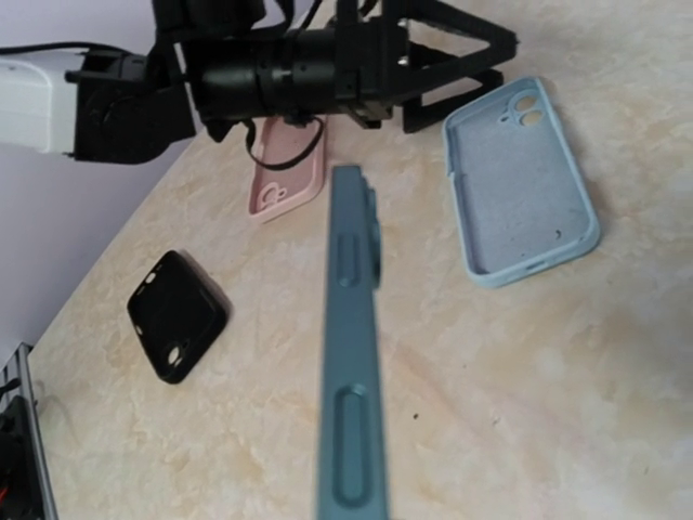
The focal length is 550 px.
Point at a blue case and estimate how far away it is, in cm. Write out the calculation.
Location: (527, 221)
Opposite edges: (456, 203), (572, 158)
Apparent size = sqrt((572 - 456)^2 + (203 - 158)^2) = 124 px
True size ≈ 7.6 cm
Distance from the camera = focal length * true size / apparent size = 550 * 7.6 / 124 = 33.7 cm
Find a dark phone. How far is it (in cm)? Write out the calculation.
Location: (179, 316)
Opposite edges: (145, 352), (203, 279)
Apparent size = sqrt((203 - 145)^2 + (352 - 279)^2) = 93 px
True size ≈ 8.1 cm
Distance from the camera = focal length * true size / apparent size = 550 * 8.1 / 93 = 47.9 cm
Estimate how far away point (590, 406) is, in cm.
23.0
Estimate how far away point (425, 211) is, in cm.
36.3
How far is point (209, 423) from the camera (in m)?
0.38
